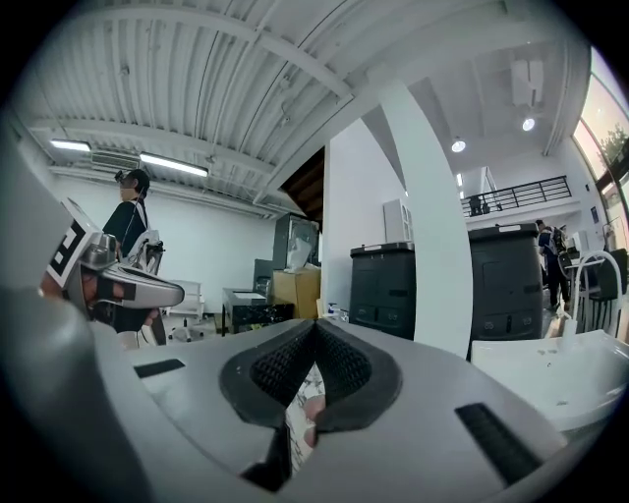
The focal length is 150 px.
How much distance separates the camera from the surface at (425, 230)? around 0.53 m
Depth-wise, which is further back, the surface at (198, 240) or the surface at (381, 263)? the surface at (198, 240)
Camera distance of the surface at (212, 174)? around 2.43 m
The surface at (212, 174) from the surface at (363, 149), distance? around 2.84 m
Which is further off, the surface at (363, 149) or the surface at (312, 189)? the surface at (312, 189)
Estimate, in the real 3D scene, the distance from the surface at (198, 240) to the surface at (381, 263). around 3.68 m
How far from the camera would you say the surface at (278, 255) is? around 2.24 m
